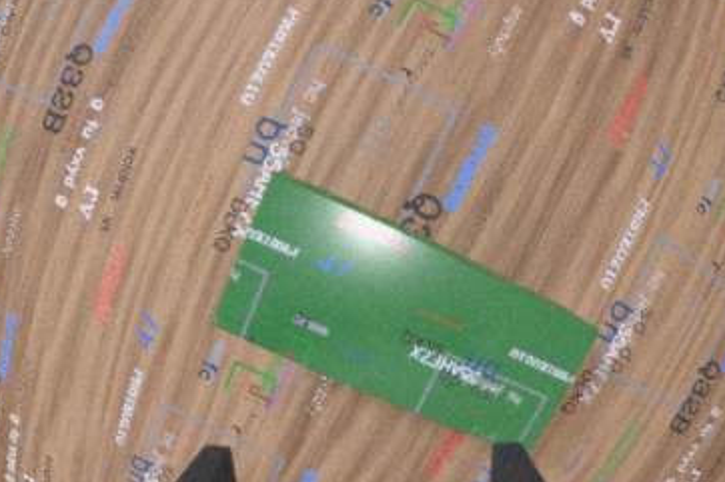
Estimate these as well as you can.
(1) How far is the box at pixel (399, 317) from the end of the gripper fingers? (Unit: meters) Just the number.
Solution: 0.054
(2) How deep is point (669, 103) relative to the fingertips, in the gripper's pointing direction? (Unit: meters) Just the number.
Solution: 0.090
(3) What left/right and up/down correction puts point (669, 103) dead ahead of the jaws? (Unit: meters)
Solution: 0.141 to the right / 0.124 up
